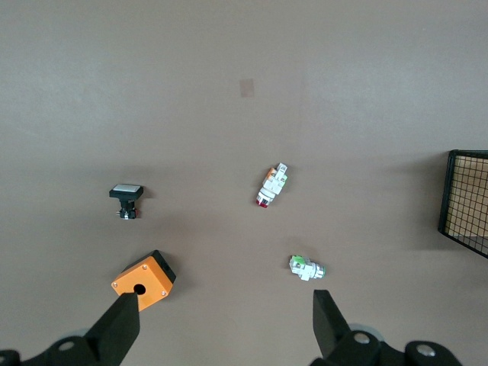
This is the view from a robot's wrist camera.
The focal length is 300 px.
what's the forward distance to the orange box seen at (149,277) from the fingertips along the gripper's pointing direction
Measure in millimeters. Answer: About 336 millimeters, forward only.
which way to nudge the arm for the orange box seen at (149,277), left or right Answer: Should be left.
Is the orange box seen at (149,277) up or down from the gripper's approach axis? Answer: You'd move down.
